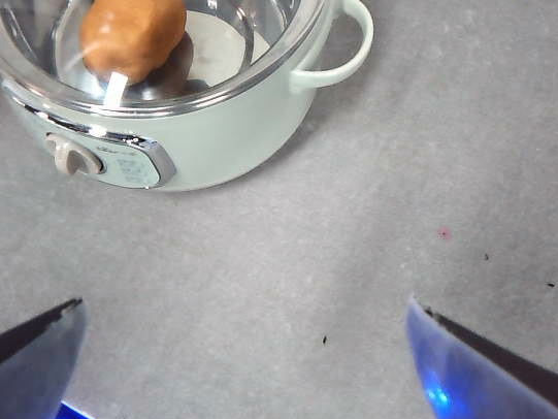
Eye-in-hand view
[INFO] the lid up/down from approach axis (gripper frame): Up 0.09 m
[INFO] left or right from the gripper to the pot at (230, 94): Left
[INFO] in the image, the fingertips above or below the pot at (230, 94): Below
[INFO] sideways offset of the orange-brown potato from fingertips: Left 0.08 m
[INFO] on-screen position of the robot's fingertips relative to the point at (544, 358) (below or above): Above
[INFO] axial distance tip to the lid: 0.34 m
